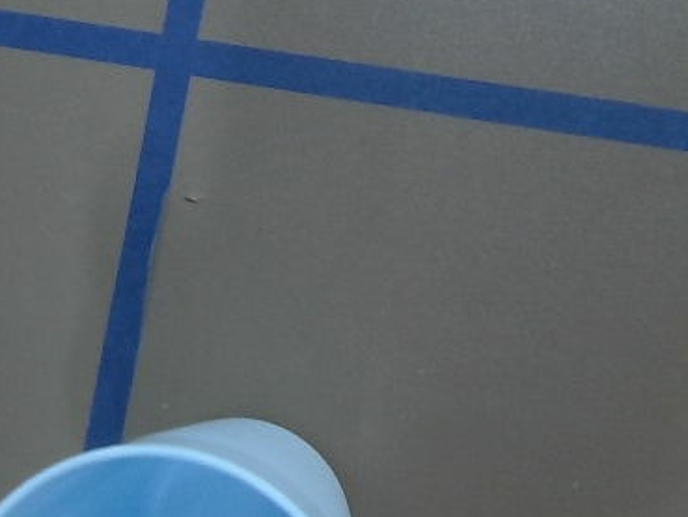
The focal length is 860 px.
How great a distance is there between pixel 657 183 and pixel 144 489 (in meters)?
0.154

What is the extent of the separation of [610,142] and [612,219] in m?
0.020

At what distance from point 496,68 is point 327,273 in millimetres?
70

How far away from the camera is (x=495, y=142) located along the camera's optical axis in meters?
0.225

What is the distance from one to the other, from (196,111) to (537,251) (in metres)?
0.098

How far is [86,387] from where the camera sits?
9.18 inches

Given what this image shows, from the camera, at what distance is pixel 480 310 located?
0.226 m

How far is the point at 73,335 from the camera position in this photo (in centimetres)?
23.3

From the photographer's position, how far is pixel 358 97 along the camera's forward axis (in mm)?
227

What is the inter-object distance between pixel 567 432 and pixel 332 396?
0.061 meters

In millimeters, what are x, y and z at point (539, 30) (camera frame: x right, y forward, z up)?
(51, 224, 59)

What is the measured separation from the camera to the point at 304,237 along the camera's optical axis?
9.00 inches

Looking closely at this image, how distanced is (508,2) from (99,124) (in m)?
0.114

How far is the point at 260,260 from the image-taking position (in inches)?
9.04

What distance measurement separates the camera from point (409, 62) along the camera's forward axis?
22.6cm

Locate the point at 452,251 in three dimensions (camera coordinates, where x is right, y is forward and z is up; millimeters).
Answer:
(28, 226, 2)

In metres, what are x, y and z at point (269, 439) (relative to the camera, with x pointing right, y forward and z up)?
(-0.018, 0.213, -0.045)

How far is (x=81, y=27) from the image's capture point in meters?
0.232
